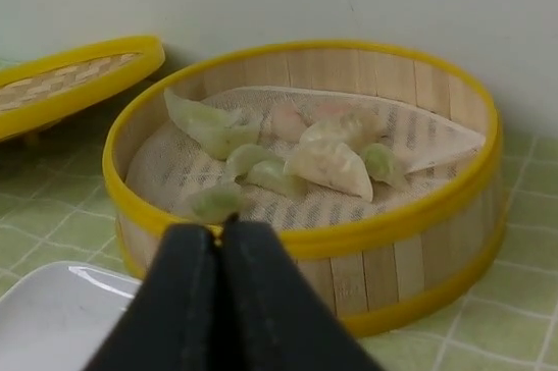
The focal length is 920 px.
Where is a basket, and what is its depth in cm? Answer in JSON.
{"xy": [392, 256], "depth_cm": 50.4}
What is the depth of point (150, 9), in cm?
83.7
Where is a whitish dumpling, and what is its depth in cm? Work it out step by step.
Position in the image: (323, 161)
Endpoints: (295, 151), (369, 176)
Size in pixels = sqrt((369 - 295)^2 + (176 - 151)^2) = 78 px
Physical size: about 5.1 cm
Depth = focal length * physical size / size in pixels = 920 * 5.1 / 78 = 60.2 cm
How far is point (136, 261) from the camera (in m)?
0.585
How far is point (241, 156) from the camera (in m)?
0.628
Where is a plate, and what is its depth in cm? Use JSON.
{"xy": [33, 339], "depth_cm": 55.9}
